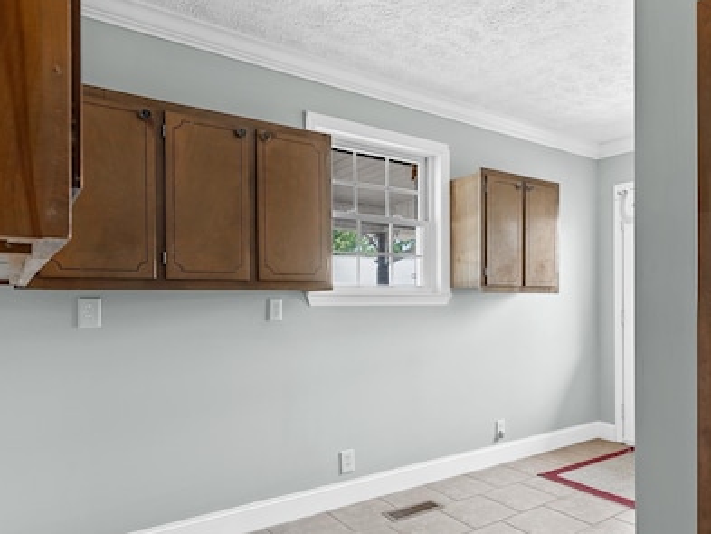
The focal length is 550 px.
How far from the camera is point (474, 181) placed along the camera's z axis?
148 inches

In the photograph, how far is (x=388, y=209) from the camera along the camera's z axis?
3.78 metres

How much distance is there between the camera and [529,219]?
396 cm

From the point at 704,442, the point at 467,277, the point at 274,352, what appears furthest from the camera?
the point at 467,277

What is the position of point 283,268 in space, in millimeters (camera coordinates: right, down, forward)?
(-359, 17, 2911)

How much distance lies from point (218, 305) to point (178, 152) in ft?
2.67

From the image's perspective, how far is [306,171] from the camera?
301 cm

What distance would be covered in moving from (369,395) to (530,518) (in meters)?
1.24

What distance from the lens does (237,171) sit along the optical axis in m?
2.82

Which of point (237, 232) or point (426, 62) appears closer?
point (237, 232)

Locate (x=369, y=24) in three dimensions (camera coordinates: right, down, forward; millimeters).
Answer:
(94, -1257, 2983)

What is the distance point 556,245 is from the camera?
4.12 meters

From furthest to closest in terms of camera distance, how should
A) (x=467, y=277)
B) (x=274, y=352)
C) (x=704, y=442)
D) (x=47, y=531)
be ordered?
1. (x=467, y=277)
2. (x=274, y=352)
3. (x=47, y=531)
4. (x=704, y=442)

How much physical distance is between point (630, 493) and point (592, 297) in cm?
200

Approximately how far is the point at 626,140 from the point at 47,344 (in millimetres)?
4476

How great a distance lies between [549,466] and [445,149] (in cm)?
251

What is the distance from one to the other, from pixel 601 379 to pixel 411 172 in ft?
8.84

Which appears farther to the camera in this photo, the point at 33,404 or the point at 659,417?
the point at 33,404

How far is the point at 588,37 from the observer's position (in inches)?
117

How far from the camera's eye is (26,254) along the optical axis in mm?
744

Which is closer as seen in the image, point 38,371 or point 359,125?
point 38,371

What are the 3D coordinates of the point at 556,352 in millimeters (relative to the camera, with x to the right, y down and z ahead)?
(1752, 738, 4527)

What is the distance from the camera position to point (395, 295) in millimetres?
3640
